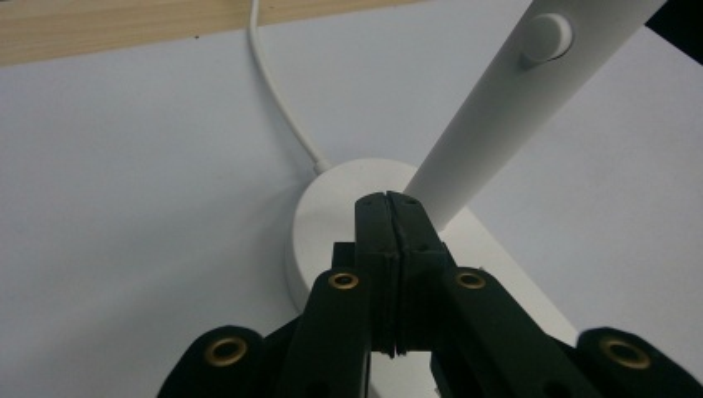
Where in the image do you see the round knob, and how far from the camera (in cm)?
column 549, row 37, 7.5 centimeters
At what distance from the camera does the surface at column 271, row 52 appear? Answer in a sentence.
From where the picture was taken, the surface at column 271, row 52 is about 26.5 centimeters away.
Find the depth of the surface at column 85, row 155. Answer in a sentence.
From where the picture was taken, the surface at column 85, row 155 is about 18.5 centimeters away.
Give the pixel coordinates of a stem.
column 488, row 125
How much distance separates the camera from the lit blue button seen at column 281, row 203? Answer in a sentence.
I'd need a view that shows the lit blue button, and this one doesn't.
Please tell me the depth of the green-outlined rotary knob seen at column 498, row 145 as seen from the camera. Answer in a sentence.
I don't see any green-outlined rotary knob in this image.
